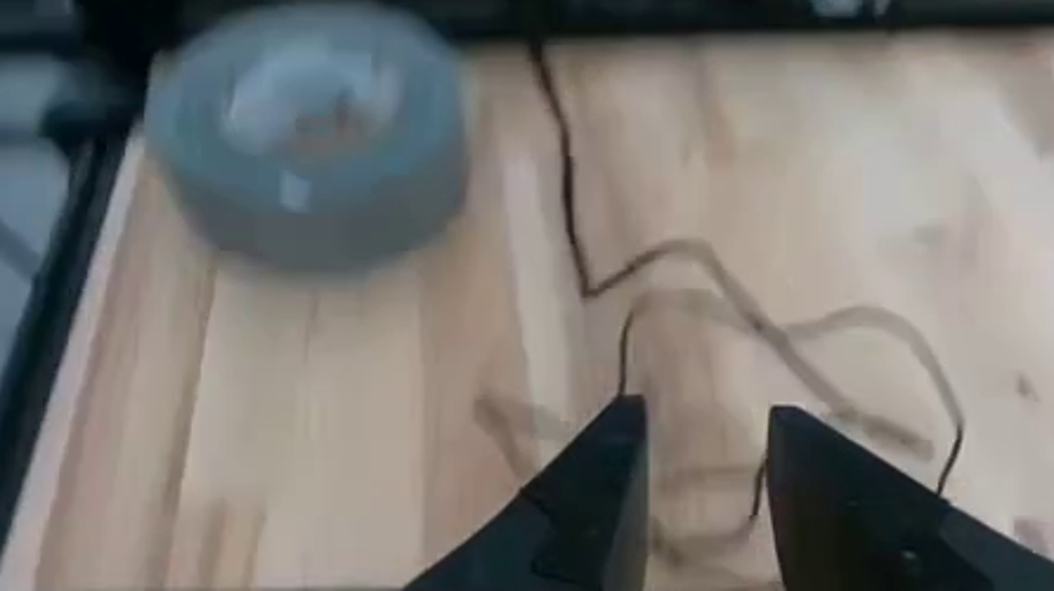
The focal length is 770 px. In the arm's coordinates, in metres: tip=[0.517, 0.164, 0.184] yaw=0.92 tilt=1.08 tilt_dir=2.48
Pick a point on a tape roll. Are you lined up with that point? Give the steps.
Tape roll: at (308, 131)
Where the gripper would land if lowered vertically: below the picture
Error right in the picture ≈ -0.175 m
Error up in the picture ≈ 0.261 m
Picture right, in the arm's axes = (cos(yaw), sin(yaw)) = (cos(0.92), sin(0.92)) = (0.606, 0.796)
Picture up, in the arm's axes = (-sin(yaw), cos(yaw)) = (-0.796, 0.606)
Move = error right × picture right + error up × picture up = -0.175 × (0.606, 0.796) + 0.261 × (-0.796, 0.606) = (-0.314, 0.019) m
Goal = tip + move = (0.517, 0.164) + (-0.314, 0.019) = (0.203, 0.183) m
Length of the move = √((-0.314)² + 0.019²) = 0.315 m
Lined up (within 0.02 m)? 0.315 ≥ 0.02, so no
